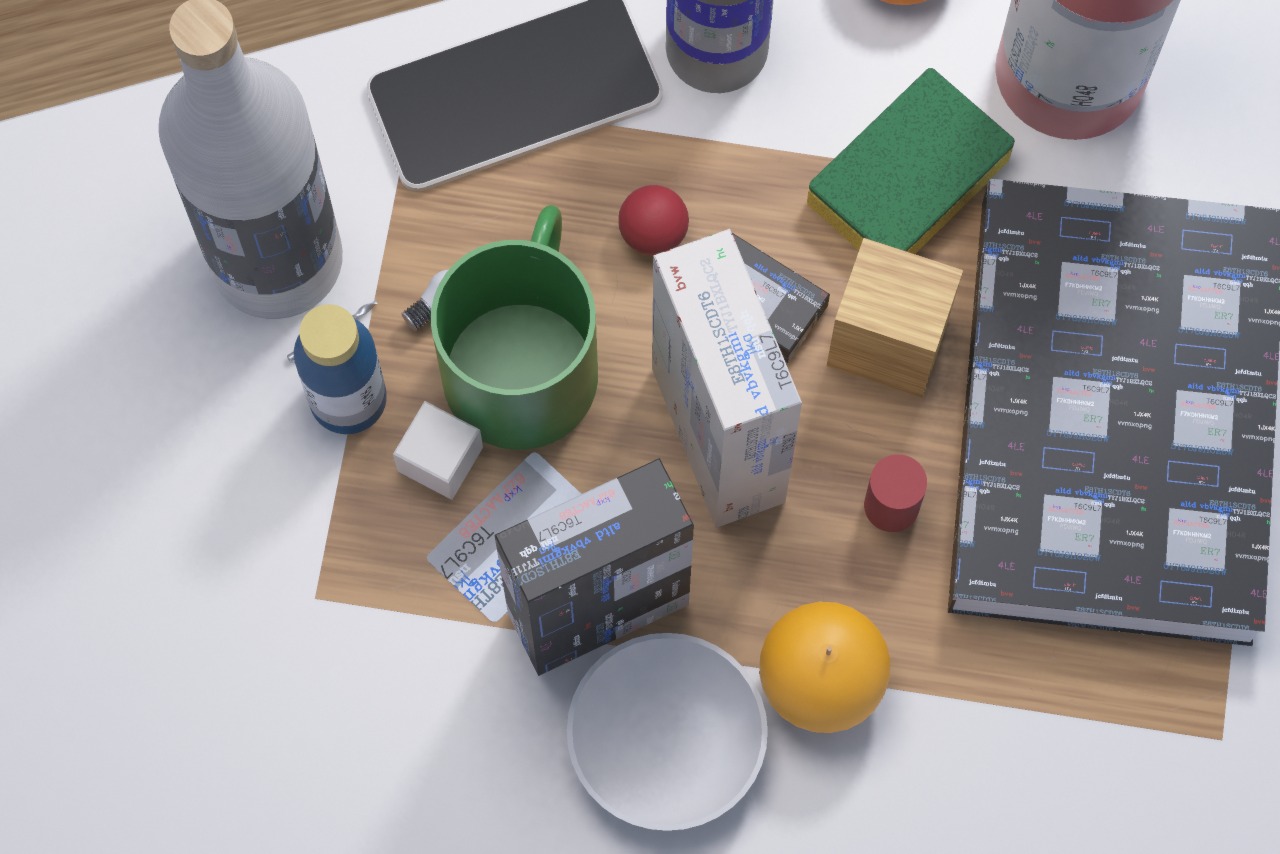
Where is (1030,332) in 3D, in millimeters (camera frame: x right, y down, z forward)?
(215, -52, 1634)

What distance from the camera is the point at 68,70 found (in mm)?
2716

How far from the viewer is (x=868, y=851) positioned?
1.581 m

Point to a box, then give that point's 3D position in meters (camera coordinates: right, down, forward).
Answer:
[597,566], at (-0.021, 0.069, 1.462)

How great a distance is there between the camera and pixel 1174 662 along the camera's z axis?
63.48 inches

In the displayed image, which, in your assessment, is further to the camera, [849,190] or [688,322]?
[849,190]

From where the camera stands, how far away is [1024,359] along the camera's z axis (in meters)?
1.629

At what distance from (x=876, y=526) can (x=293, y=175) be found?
378mm

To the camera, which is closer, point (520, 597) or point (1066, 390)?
point (520, 597)

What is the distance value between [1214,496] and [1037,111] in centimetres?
24.7

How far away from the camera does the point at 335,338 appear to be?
155.2 centimetres

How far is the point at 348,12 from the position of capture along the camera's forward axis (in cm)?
273.4

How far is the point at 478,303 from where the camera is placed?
5.410 feet

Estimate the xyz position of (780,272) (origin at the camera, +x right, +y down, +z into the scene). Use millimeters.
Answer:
(79, -86, 1659)

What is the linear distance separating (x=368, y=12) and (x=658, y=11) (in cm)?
104.5

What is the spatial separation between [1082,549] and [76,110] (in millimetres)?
626

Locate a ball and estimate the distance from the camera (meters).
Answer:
(653, 220), 1.650 meters

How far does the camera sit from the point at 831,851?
1.581 metres

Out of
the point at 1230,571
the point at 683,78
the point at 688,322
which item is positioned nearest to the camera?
the point at 688,322
